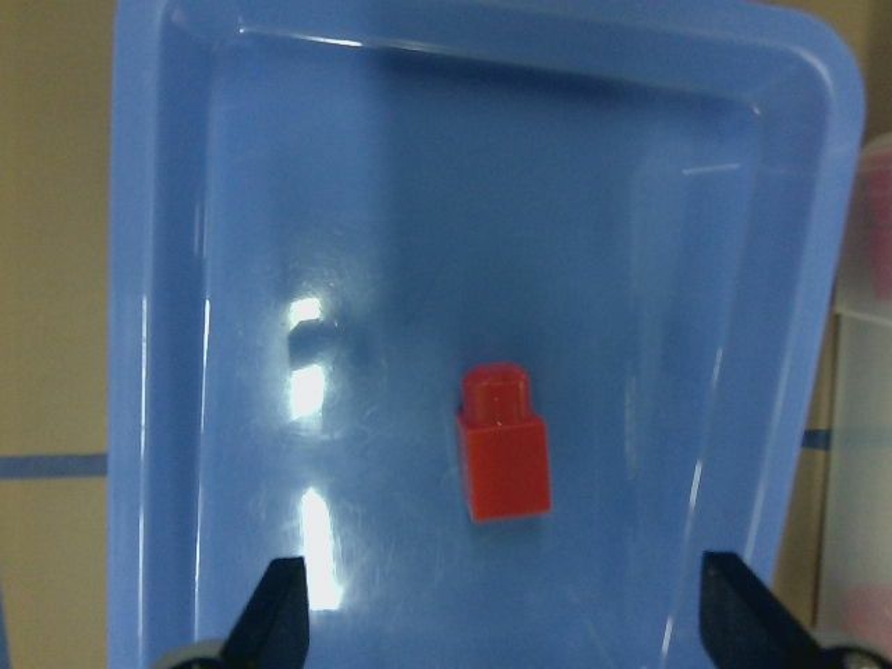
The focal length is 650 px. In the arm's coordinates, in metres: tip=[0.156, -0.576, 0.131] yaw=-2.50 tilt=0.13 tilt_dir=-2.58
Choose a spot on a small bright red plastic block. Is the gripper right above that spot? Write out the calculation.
Small bright red plastic block: pixel (505, 462)
Going straight down, the gripper lands at: (440, 430)
Error right in the picture ~ 0.021 m
Error up in the picture ~ -0.005 m
Picture right, in the arm's axes = (cos(yaw), sin(yaw)) = (cos(-2.50), sin(-2.50)) = (-0.801, -0.598)
Picture up, in the arm's axes = (-sin(yaw), cos(yaw)) = (0.598, -0.801)
Move = error right * picture right + error up * picture up = 0.021 * (-0.801, -0.598) + (-0.005) * (0.598, -0.801) = (-0.020, -0.009) m
New position = tip + move = (0.156, -0.576) + (-0.020, -0.009) = (0.136, -0.585) m
Length of the move = sqrt((-0.020)**2 + (-0.009)**2) = 0.022 m
Lined up (within 0.02 m)? 0.022 >= 0.02, so no
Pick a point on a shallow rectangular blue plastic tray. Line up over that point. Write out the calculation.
Shallow rectangular blue plastic tray: pixel (349, 208)
Going straight down, the gripper lands at: (440, 430)
Error right in the picture ~ -0.036 m
Error up in the picture ~ 0.098 m
Picture right, in the arm's axes = (cos(yaw), sin(yaw)) = (cos(-2.50), sin(-2.50)) = (-0.801, -0.598)
Picture up, in the arm's axes = (-sin(yaw), cos(yaw)) = (0.598, -0.801)
Move = error right * picture right + error up * picture up = -0.036 * (-0.801, -0.598) + 0.098 * (0.598, -0.801) = (0.087, -0.057) m
New position = tip + move = (0.156, -0.576) + (0.087, -0.057) = (0.243, -0.633) m
Length of the move = sqrt(0.087**2 + (-0.057)**2) = 0.104 m
Lined up before moving (within 0.02 m)? 0.104 >= 0.02, so no
